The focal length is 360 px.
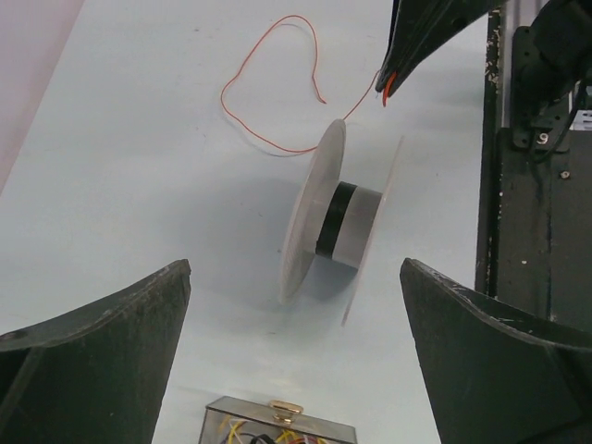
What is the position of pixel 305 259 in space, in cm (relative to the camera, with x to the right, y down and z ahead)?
(0.7, 3.6, 38.1)

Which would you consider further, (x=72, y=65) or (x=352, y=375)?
(x=72, y=65)

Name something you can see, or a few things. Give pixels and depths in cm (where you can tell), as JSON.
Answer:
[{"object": "clear box", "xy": [277, 427]}, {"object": "spool", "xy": [338, 217], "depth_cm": 34.1}]

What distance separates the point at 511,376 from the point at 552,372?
1.3cm

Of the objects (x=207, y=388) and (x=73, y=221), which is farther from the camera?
(x=73, y=221)

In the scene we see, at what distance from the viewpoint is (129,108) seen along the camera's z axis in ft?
1.89

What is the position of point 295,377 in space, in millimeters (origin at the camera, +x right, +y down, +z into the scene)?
(-5, 185, 435)

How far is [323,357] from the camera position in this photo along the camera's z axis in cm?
43.7

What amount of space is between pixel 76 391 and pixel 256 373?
39.6cm

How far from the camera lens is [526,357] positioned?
0.07m

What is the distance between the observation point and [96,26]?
0.64m

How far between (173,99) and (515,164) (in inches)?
20.08

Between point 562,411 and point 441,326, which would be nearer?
point 562,411

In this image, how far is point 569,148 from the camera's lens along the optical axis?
0.47 meters

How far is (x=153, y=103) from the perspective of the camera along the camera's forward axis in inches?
22.60

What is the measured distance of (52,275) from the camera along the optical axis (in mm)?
510

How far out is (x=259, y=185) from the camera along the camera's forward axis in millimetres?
512

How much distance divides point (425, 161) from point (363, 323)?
0.767 ft
